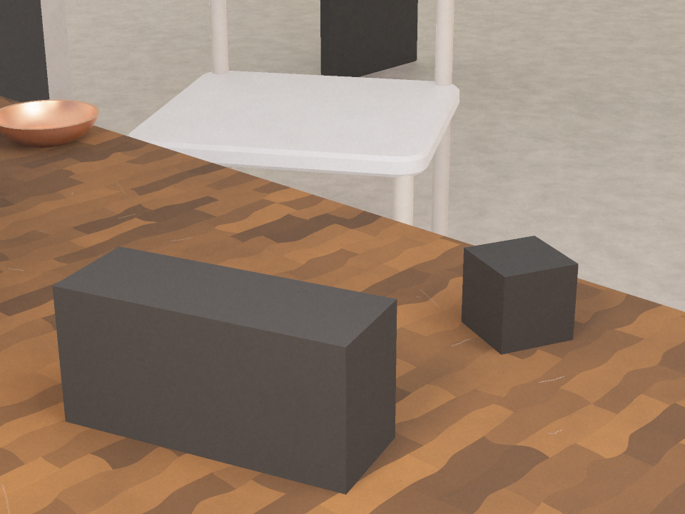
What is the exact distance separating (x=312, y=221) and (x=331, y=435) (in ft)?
0.97

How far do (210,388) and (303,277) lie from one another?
0.19 m

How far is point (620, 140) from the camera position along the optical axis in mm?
3360

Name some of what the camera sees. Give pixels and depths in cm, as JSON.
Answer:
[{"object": "bowl", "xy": [47, 118], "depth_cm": 95.5}]

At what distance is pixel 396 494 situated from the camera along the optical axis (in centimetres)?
50.3

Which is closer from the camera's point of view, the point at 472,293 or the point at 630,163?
the point at 472,293

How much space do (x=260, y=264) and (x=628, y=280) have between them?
189.9cm

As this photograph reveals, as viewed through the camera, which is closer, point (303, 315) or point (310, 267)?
point (303, 315)

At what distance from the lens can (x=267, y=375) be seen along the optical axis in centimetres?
49.9

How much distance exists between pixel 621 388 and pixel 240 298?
0.601 ft

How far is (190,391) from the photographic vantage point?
0.52m

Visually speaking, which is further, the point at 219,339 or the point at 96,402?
the point at 96,402

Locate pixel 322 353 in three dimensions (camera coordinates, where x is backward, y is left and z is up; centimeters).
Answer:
(-48.4, 0.8, -3.6)

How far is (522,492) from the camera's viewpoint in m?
0.50

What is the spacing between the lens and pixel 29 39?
2485mm

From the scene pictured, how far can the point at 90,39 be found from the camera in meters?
4.46

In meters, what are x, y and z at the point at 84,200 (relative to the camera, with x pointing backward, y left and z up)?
(-0.815, 0.163, 0.036)

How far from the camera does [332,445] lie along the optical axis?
0.50m
